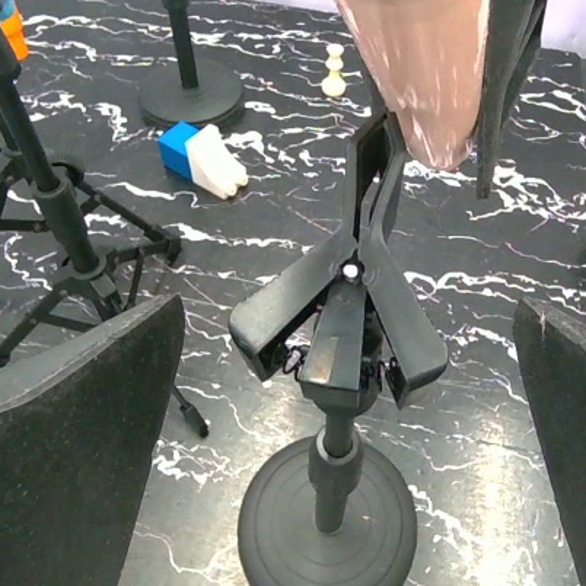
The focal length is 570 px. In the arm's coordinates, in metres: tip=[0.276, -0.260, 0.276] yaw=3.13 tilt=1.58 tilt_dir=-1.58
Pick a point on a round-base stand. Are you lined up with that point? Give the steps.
Round-base stand: at (283, 548)
Going straight down, the gripper lands at: (347, 310)
Offset right in the picture ≈ -0.026 m
Offset up in the picture ≈ -0.002 m
Picture right, in the arm's axes = (cos(yaw), sin(yaw)) = (cos(3.13), sin(3.13)) = (-1.000, 0.012)
Picture up, in the arm's axes = (-sin(yaw), cos(yaw)) = (-0.012, -1.000)
Move = offset right × picture right + offset up × picture up = -0.026 × (-1.000, 0.012) + (-0.002) × (-0.012, -1.000) = (0.026, 0.002) m
Goal = tip + move = (0.276, -0.260) + (0.026, 0.002) = (0.302, -0.258) m
Length of the move = √(0.026² + 0.002²) = 0.026 m
Lined up (within 0.02 m)? 0.026 ≥ 0.02, so no
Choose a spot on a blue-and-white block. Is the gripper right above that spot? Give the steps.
Blue-and-white block: at (196, 155)
Going straight down, the gripper lands at: (347, 310)
Offset right in the picture ≈ -0.123 m
Offset up in the picture ≈ 0.295 m
Picture right, in the arm's axes = (cos(yaw), sin(yaw)) = (cos(3.13), sin(3.13)) = (-1.000, 0.012)
Picture up, in the arm's axes = (-sin(yaw), cos(yaw)) = (-0.012, -1.000)
Move = offset right × picture right + offset up × picture up = -0.123 × (-1.000, 0.012) + 0.295 × (-0.012, -1.000) = (0.119, -0.296) m
Goal = tip + move = (0.276, -0.260) + (0.119, -0.296) = (0.395, -0.556) m
Length of the move = √(0.119² + (-0.296)²) = 0.319 m
Lined up (within 0.02 m)? 0.319 ≥ 0.02, so no
